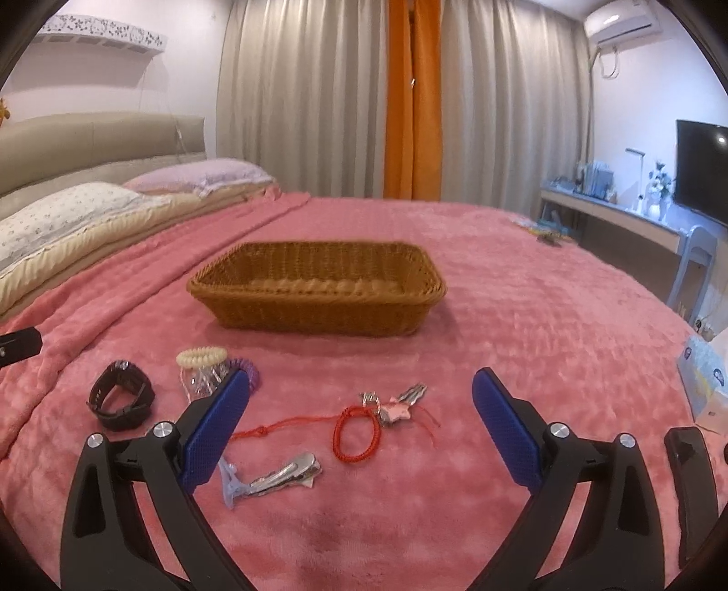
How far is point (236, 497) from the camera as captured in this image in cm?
12.7

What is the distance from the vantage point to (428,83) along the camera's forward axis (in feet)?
5.126

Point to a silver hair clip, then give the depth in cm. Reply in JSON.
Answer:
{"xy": [284, 475], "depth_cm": 14.4}

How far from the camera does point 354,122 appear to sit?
1726 mm

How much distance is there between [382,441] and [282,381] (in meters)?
0.104

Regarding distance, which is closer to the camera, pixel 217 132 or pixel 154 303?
pixel 154 303

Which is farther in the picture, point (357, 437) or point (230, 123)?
point (230, 123)

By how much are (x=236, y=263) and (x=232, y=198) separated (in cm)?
76.9

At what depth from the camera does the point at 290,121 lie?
175.2 centimetres

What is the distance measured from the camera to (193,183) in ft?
2.536

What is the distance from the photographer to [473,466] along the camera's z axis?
15.4 centimetres

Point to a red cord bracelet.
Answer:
(355, 433)

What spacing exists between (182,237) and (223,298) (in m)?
0.540

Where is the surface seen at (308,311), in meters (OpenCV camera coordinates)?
(-0.054, 0.016, 0.275)

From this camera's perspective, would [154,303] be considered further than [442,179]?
No

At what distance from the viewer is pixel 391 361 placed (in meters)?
0.262

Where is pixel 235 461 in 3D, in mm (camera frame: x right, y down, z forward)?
(-87, 113, 153)

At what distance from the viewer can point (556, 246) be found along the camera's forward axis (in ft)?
2.377

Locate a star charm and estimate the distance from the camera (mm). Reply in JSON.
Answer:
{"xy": [397, 410], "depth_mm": 195}

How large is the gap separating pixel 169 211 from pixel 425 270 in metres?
0.720
